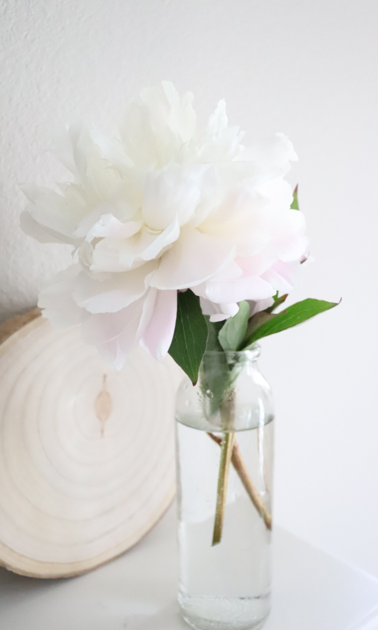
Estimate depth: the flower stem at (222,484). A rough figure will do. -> 0.46 meters
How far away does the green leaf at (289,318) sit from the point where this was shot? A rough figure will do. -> 0.44 meters
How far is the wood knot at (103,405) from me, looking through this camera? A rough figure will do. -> 0.53 meters
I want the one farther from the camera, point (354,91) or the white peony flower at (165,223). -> Point (354,91)
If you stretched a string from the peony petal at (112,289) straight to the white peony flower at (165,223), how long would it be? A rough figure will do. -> 0.04 meters
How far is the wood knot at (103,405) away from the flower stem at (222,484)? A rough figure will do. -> 0.11 meters
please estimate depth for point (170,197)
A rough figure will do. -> 0.36 meters
